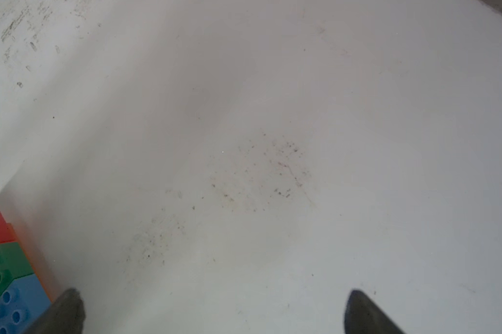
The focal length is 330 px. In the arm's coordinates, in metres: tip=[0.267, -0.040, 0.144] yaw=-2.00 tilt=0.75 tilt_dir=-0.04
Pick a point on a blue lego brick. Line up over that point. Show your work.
Blue lego brick: pixel (24, 302)
Spot straight below the gripper: (275, 245)
Error right in the image ≈ -0.178 m
Error up in the image ≈ -0.041 m
Image right, in the arm's axes = (cos(yaw), sin(yaw)) = (cos(-2.00), sin(-2.00)) = (-0.416, -0.909)
Image up, in the arm's axes = (-sin(yaw), cos(yaw)) = (0.909, -0.416)
Move = error right × image right + error up × image up = -0.178 × (-0.416, -0.909) + (-0.041) × (0.909, -0.416) = (0.037, 0.179) m
New position = tip + move = (0.267, -0.040) + (0.037, 0.179) = (0.304, 0.139) m
Distance to move = √(0.037² + 0.179²) = 0.183 m
Lined up before the move (within 0.02 m)? 0.183 ≥ 0.02, so no
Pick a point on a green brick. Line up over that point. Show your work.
Green brick: pixel (5, 264)
Spot straight below the gripper: (275, 245)
Error right in the image ≈ -0.202 m
Error up in the image ≈ -0.019 m
Image right, in the arm's axes = (cos(yaw), sin(yaw)) = (cos(-2.00), sin(-2.00)) = (-0.416, -0.909)
Image up, in the arm's axes = (-sin(yaw), cos(yaw)) = (0.909, -0.416)
Move = error right × image right + error up × image up = -0.202 × (-0.416, -0.909) + (-0.019) × (0.909, -0.416) = (0.067, 0.192) m
New position = tip + move = (0.267, -0.040) + (0.067, 0.192) = (0.334, 0.152) m
Distance to move = √(0.067² + 0.192²) = 0.203 m
Lined up before the move (within 0.02 m)? 0.203 ≥ 0.02, so no
